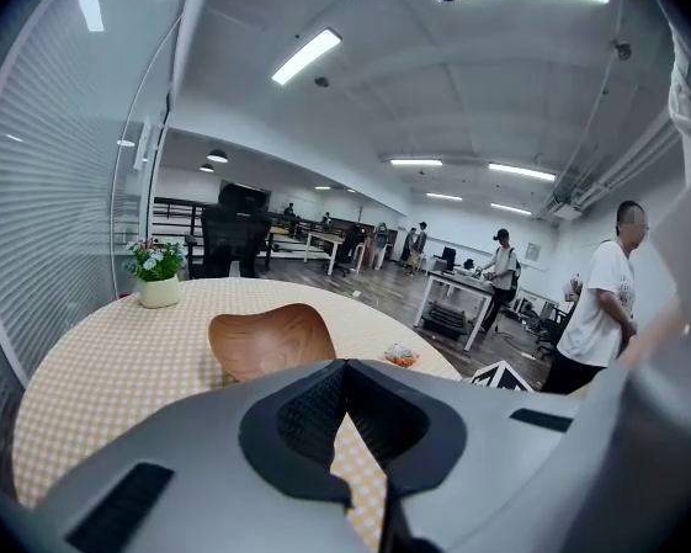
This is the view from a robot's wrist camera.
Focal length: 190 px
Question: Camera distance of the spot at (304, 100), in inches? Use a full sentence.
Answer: Relative to the camera, the spot at (304, 100) sits at a depth of 112.9 in.

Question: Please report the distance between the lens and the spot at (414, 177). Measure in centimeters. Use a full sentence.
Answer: The spot at (414, 177) appears at a camera distance of 557.0 cm.

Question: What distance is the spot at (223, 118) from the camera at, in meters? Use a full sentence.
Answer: Along the camera's viewing axis, the spot at (223, 118) is 2.167 m out.

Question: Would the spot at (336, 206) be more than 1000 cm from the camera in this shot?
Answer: no

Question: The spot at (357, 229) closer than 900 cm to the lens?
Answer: yes

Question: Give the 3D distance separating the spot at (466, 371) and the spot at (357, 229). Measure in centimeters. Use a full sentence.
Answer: The straight-line distance between the spot at (466, 371) and the spot at (357, 229) is 302.2 cm.

